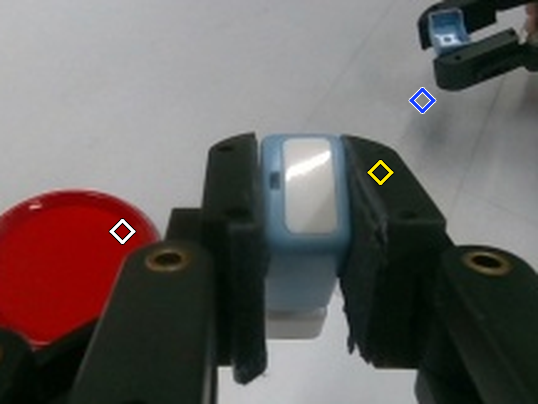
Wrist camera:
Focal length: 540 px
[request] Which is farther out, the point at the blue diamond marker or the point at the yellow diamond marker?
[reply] the point at the blue diamond marker
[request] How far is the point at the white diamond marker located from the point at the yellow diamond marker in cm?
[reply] 15.7 cm
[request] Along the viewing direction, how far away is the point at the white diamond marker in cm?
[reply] 23.0 cm
